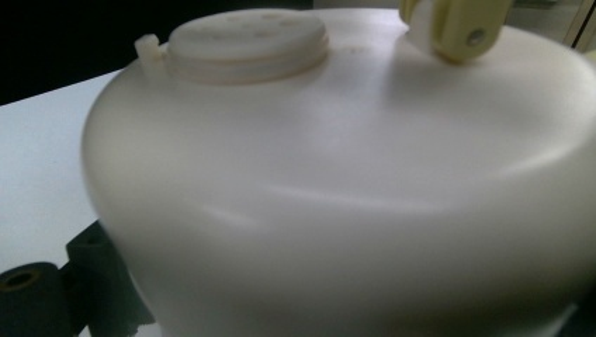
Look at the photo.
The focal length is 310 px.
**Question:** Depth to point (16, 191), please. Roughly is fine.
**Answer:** 206 mm

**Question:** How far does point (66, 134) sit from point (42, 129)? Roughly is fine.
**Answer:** 30 mm

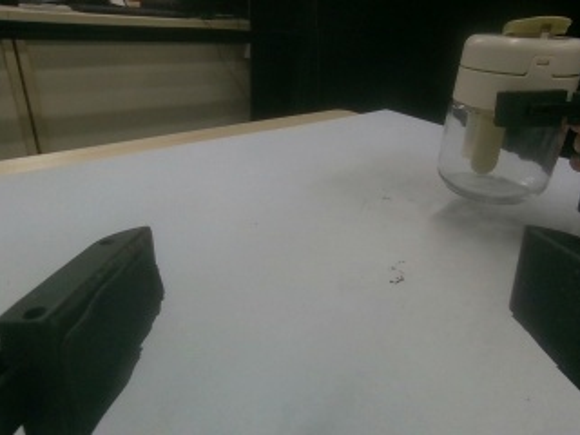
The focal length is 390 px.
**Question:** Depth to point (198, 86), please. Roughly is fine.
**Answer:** 1677 mm

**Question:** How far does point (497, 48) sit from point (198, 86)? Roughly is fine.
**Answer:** 1578 mm

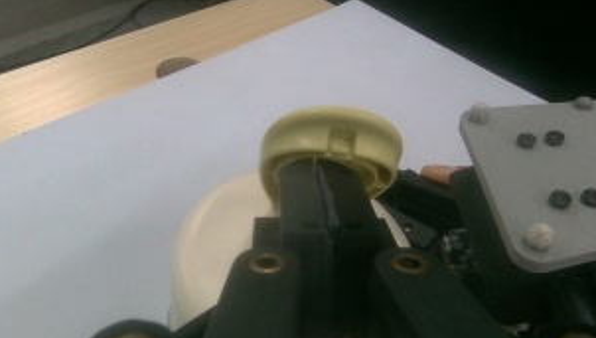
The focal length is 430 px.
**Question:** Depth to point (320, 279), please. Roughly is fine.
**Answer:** 78 mm

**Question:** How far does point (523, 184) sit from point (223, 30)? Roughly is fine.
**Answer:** 412 mm

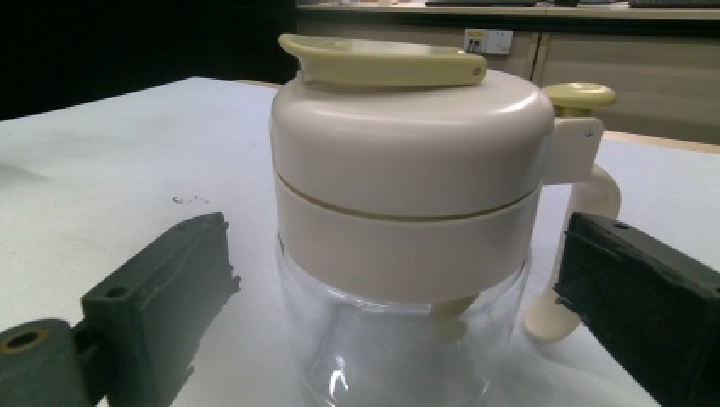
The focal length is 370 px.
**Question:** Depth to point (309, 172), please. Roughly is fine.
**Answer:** 86 mm

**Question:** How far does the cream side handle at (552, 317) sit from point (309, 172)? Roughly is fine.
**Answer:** 127 mm

